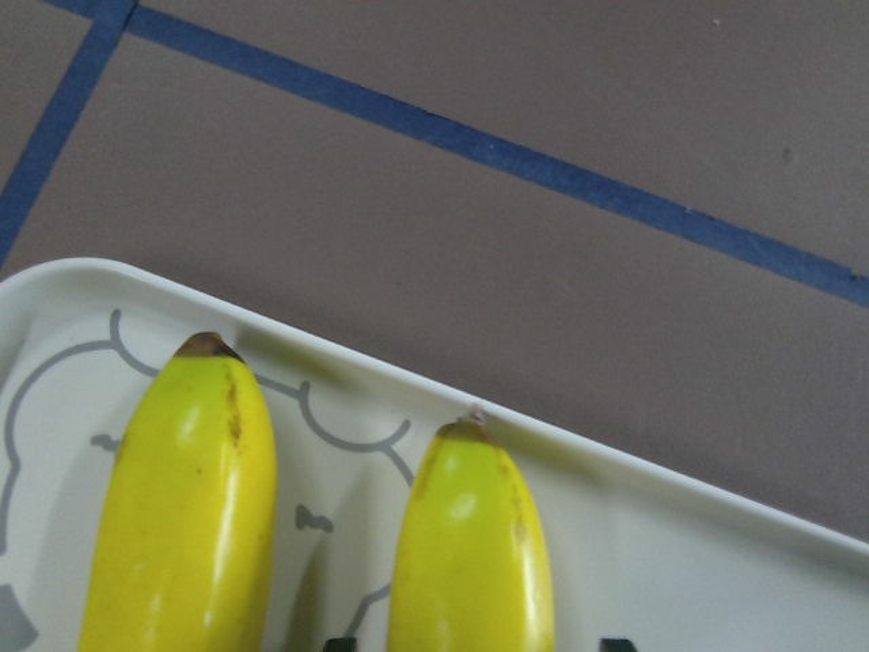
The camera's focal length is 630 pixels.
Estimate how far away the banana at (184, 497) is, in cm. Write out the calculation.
Real size ≈ 3.6 cm
Edge pixels: (109, 487), (274, 509)
Apparent size = √((274 - 109)² + (509 - 487)²) = 166 px
Depth = focal length × real size / apparent size = 630 × 3.6 / 166 = 13.7 cm
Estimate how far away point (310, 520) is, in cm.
16.5
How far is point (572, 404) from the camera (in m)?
0.176
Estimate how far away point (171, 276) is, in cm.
17.6
